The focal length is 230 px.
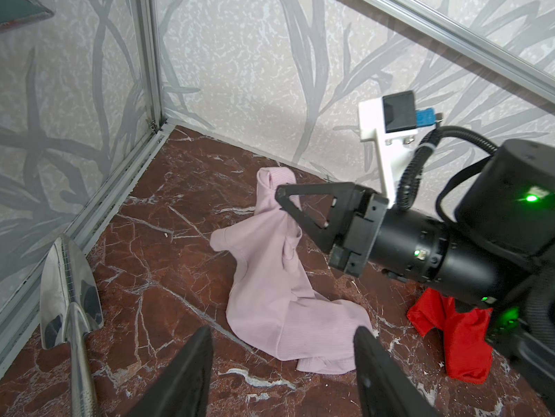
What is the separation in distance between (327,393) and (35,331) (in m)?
0.440

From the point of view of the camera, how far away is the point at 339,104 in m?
0.559

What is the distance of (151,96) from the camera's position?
1.911 feet

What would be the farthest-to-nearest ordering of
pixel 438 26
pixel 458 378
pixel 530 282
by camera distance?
pixel 458 378, pixel 438 26, pixel 530 282

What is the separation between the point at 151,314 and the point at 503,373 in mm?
739

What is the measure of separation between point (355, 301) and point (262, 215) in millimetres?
321

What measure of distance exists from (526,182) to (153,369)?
0.453 m

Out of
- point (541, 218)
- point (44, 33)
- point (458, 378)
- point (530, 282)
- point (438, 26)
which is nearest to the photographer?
point (541, 218)

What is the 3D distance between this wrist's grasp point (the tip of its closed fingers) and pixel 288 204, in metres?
0.155

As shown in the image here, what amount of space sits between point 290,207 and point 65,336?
0.354 meters

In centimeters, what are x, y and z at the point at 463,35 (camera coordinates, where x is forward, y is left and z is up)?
(40.7, -33.7, 29.2)

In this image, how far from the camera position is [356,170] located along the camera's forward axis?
0.692m

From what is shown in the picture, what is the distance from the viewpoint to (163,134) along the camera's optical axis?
1.961 ft

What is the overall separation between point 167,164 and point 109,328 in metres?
0.321

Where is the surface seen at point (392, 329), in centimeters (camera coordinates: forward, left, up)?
(48.3, -24.3, -23.8)

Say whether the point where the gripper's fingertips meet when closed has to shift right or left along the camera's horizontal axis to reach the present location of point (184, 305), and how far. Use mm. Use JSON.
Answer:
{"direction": "left", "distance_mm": 159}

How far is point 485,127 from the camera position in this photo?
0.541 m

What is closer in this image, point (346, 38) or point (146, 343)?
point (146, 343)

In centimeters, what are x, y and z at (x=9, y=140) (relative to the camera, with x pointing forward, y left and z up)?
(31.8, 34.9, 8.2)

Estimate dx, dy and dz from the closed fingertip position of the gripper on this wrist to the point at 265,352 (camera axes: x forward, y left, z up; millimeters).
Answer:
(301, 22, -177)

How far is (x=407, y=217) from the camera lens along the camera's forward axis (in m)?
0.195

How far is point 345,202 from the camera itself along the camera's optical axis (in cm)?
20.6

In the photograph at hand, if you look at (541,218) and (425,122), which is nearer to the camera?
(541,218)

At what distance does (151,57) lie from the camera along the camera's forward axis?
51.9cm

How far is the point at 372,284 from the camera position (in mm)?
529

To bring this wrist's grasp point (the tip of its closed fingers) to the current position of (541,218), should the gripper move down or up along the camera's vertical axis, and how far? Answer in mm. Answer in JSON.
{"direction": "up", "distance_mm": 45}

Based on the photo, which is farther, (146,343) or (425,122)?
(146,343)
